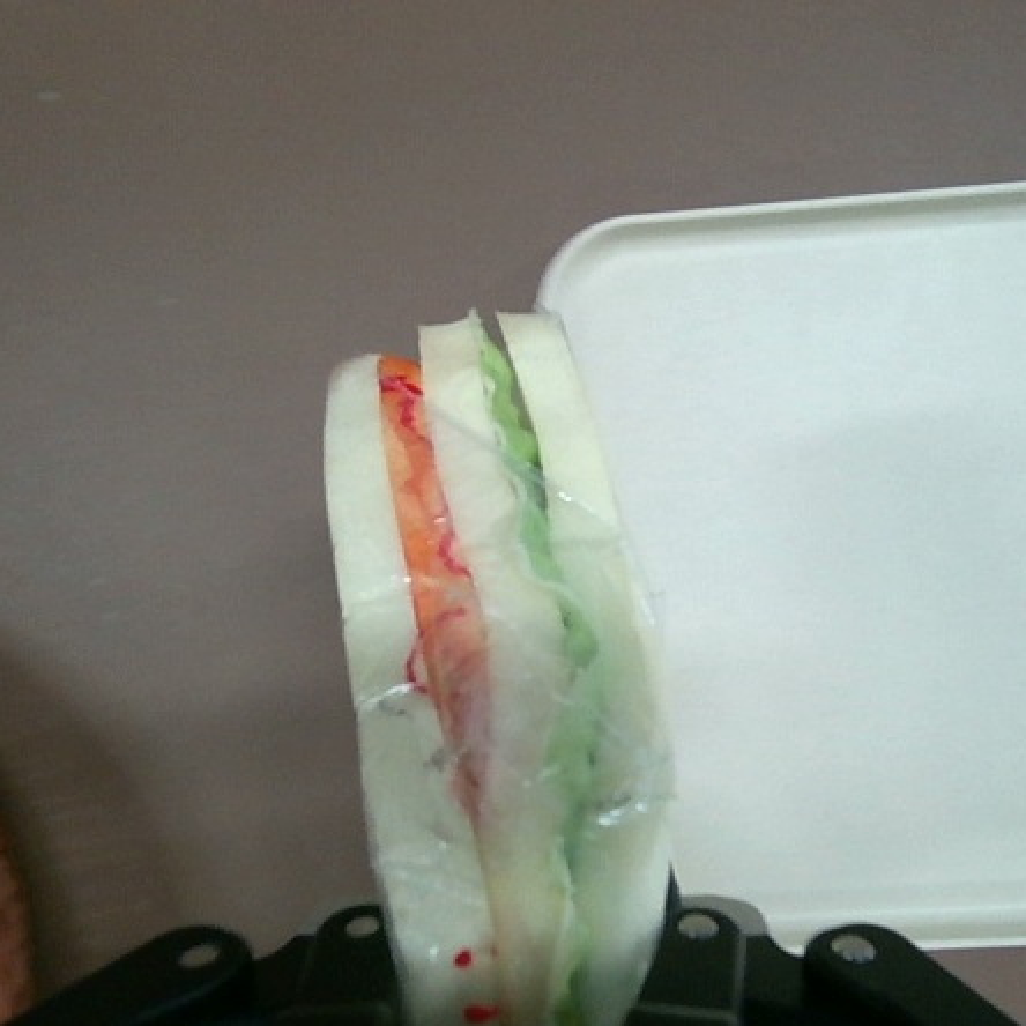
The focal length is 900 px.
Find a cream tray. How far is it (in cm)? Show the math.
Pixel: (980, 558)
Endpoints: (942, 191), (969, 946)
Size in pixels = sqrt((969 - 942)^2 + (946 - 191)^2) = 755 px
Actual size ≈ 26.8 cm
Distance from the camera = focal length * actual size / size in pixels = 900 * 26.8 / 755 = 31.9 cm
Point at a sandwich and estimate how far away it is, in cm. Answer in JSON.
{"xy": [491, 719], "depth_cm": 12.6}
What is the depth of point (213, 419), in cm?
33.4
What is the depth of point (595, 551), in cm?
14.5
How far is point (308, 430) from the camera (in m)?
0.332
